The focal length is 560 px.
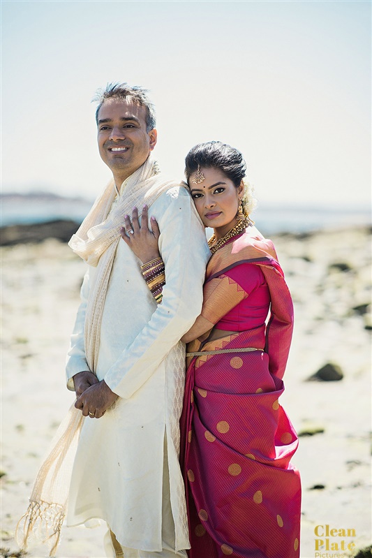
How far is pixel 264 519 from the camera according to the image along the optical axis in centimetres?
237

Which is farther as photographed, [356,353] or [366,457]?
[356,353]

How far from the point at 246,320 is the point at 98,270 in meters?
0.72

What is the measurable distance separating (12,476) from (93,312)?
206 cm

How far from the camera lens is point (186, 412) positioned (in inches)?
97.3

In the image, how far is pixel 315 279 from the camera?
10.4 m

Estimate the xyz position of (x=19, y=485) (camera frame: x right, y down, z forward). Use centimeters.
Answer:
(-115, 143, 385)

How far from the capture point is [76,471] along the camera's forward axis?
2588 millimetres

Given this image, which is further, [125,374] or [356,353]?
[356,353]

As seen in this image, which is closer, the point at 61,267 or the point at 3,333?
the point at 3,333

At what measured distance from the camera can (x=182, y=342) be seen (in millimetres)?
2500

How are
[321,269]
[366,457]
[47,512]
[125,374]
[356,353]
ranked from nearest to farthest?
[125,374]
[47,512]
[366,457]
[356,353]
[321,269]

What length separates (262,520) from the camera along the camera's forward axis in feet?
7.78

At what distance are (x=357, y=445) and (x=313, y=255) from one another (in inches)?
309

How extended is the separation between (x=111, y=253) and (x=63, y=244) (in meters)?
10.7

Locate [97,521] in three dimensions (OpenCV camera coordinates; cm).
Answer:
(-44, 121, 277)

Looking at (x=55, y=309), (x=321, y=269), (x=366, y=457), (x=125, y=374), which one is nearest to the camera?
(x=125, y=374)

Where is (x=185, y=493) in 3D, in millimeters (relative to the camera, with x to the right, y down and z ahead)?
(-3, 932, 2424)

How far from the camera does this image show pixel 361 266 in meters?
10.5

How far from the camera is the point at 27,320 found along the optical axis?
840 cm

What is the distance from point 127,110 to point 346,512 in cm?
272

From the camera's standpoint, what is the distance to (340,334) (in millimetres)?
7594

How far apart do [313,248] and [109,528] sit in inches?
420
